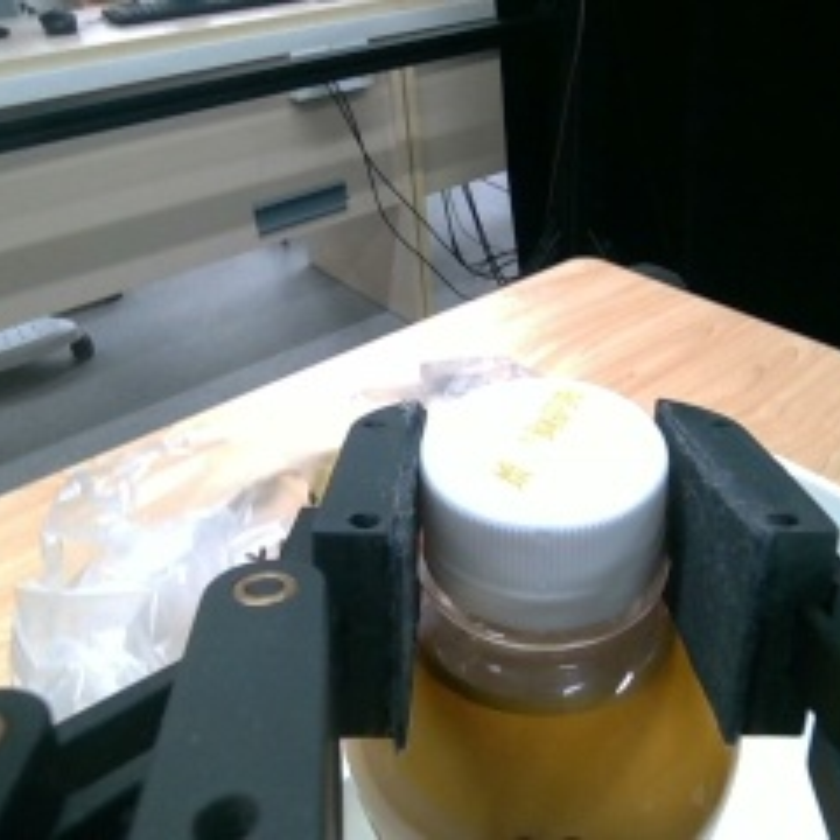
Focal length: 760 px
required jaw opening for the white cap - 2.7 cm
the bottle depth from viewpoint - 8.4 cm
